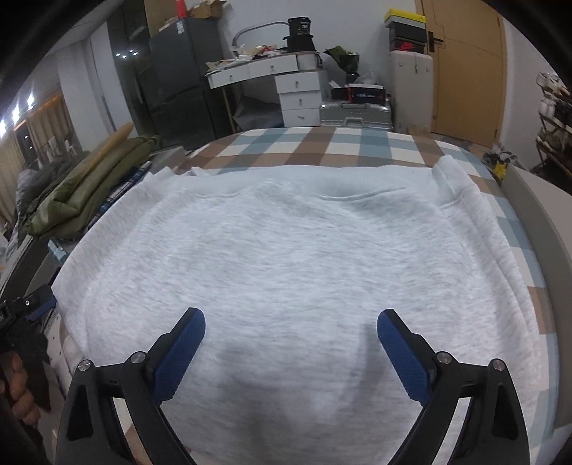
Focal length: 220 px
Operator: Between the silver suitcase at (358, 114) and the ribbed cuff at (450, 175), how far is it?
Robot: approximately 118.9 cm
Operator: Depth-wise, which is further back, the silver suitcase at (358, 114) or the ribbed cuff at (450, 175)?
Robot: the silver suitcase
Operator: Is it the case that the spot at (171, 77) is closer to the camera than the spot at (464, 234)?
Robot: no
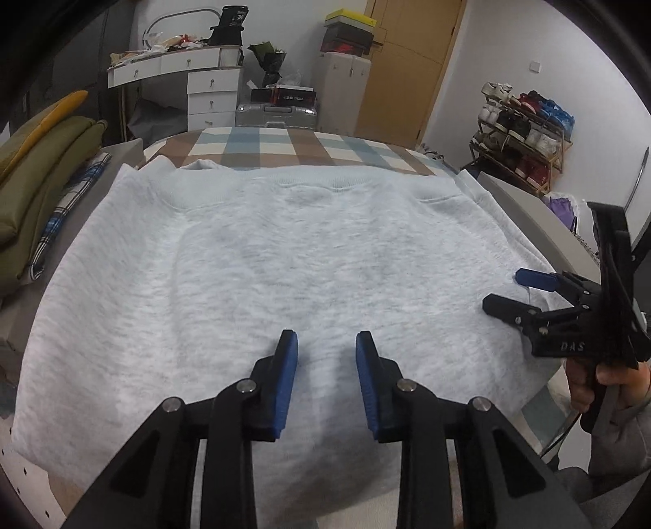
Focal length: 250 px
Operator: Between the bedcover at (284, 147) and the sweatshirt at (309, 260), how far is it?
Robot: approximately 33.0 cm
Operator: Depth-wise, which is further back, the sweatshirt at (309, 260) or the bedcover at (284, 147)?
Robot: the bedcover
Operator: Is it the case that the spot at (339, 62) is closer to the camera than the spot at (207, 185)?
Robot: no
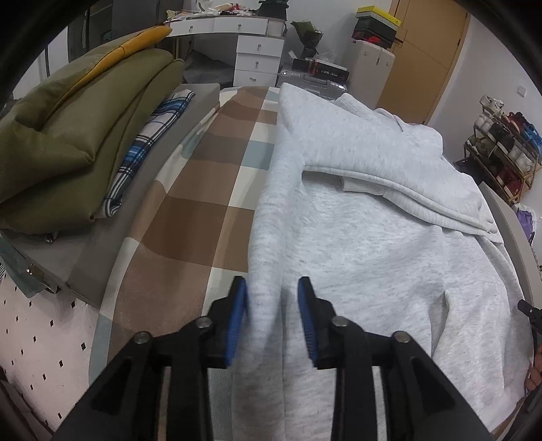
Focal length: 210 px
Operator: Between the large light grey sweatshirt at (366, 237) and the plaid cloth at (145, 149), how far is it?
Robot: approximately 19.9 cm
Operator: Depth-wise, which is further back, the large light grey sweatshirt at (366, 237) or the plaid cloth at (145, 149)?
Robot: the large light grey sweatshirt
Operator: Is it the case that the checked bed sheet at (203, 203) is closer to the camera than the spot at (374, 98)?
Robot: yes
